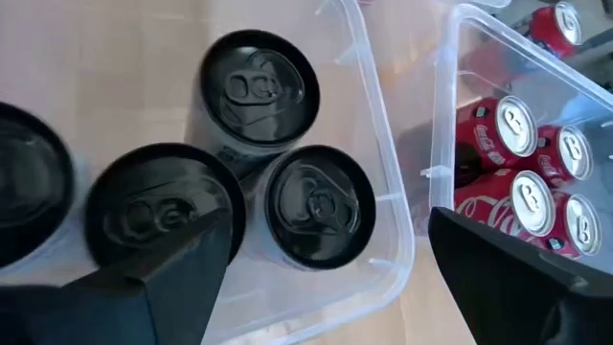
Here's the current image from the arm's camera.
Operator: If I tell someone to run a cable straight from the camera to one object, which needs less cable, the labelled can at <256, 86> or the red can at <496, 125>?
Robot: the labelled can
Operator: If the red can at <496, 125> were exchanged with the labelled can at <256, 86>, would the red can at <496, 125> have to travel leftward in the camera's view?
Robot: yes
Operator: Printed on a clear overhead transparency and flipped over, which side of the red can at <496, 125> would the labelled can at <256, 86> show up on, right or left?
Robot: right
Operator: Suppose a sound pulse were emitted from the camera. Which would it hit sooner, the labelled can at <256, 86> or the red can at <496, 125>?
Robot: the labelled can
